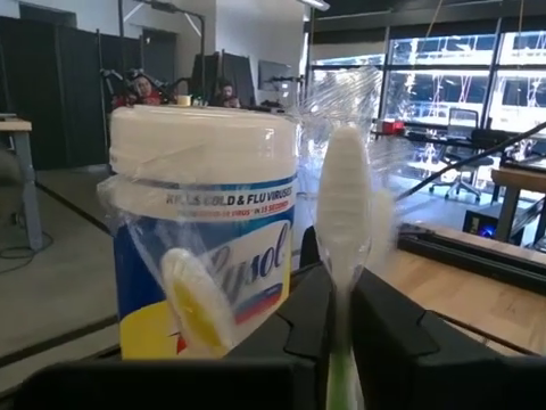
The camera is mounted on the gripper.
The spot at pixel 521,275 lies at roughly 47 centimetres from the camera.
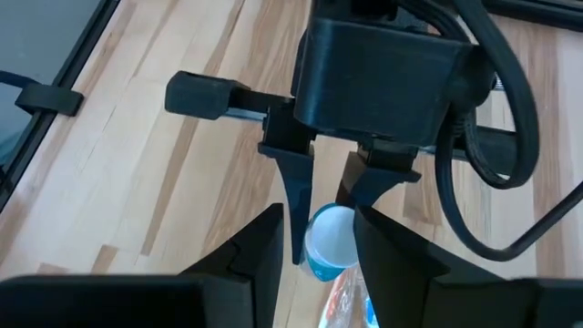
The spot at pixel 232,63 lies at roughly 33 centimetres from the camera.
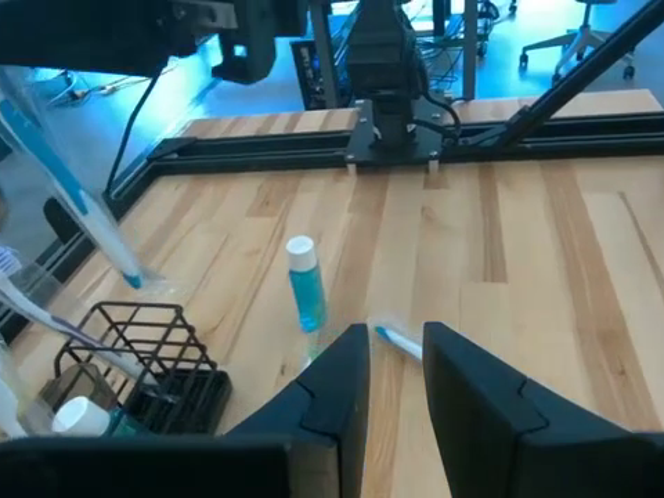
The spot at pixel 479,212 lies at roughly 49 centimetres from the camera.
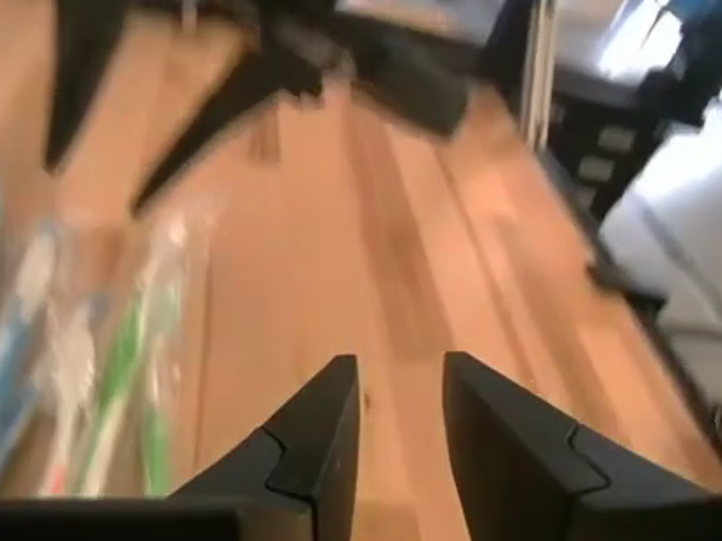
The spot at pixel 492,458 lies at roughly 8 centimetres from the camera.
